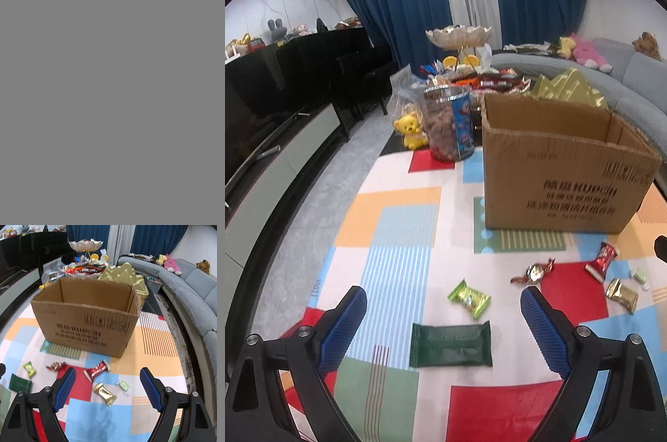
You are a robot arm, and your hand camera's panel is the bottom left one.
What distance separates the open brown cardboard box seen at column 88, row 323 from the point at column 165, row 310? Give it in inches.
approx. 53.3 in
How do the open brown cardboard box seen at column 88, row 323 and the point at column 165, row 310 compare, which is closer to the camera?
the open brown cardboard box seen at column 88, row 323
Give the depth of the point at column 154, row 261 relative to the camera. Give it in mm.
approx. 1615 mm
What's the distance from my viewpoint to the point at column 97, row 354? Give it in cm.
approx. 28.2 cm
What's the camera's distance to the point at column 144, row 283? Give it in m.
approx. 0.343 m
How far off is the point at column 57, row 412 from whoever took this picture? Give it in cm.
approx. 16.4 cm
